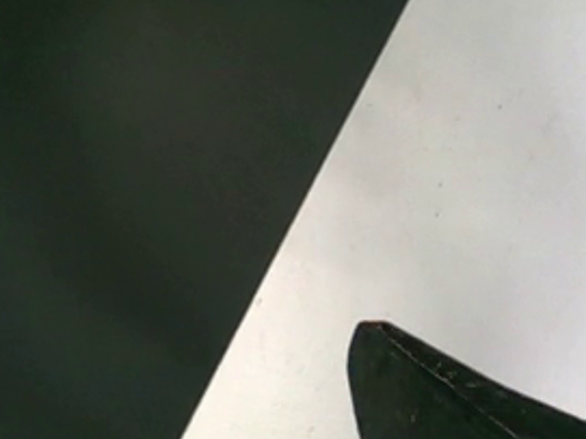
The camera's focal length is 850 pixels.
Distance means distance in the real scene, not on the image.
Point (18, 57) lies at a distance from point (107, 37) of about 36 mm.
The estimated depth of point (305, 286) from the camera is 418 mm.
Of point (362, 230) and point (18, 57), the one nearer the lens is point (18, 57).
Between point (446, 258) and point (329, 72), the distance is 153 mm.
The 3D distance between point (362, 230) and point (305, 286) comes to 43 mm.
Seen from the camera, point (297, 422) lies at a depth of 445 mm.
